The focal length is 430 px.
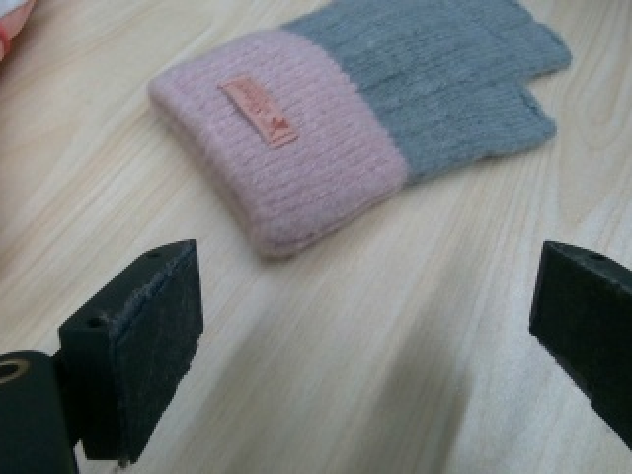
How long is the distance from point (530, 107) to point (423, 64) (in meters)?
0.044

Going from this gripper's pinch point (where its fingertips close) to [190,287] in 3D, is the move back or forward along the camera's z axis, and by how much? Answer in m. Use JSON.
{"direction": "back", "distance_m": 0.020}

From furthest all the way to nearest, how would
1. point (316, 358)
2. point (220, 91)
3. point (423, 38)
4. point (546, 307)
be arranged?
point (423, 38) > point (220, 91) > point (316, 358) > point (546, 307)

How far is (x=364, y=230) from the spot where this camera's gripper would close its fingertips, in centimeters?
2.8

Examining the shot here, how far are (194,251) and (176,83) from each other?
0.250ft

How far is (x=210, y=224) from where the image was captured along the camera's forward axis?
13.8 centimetres

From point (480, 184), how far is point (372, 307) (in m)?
0.061

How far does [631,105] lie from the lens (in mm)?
169

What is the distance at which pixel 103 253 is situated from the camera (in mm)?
133

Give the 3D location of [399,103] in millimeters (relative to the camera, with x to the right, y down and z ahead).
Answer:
(30, -47, 151)

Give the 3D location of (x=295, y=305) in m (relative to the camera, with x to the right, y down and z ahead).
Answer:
(-0.006, 0.020, 0.127)

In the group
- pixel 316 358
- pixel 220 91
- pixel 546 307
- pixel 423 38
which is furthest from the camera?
pixel 423 38

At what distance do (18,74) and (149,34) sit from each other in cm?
5.1

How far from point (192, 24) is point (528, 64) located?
0.464 feet

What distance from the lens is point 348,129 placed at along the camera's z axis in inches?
5.49

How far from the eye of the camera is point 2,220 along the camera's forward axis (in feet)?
0.450

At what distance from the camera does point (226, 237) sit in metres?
0.136

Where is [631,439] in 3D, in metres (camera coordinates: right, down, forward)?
(0.052, 0.033, 0.069)

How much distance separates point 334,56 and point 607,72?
0.119m

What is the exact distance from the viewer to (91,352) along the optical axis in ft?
0.205

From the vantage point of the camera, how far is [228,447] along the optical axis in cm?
10.9

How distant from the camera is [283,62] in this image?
0.486 ft

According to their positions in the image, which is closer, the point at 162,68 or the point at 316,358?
the point at 316,358

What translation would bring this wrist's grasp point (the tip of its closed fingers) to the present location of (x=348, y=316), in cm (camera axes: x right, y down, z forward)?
(-0.4, 1.7, 1.3)

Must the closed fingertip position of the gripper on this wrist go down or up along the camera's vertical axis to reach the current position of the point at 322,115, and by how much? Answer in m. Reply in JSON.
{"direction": "up", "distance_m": 0.046}

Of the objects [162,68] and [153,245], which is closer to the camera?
[153,245]

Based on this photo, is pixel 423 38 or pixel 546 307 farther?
pixel 423 38
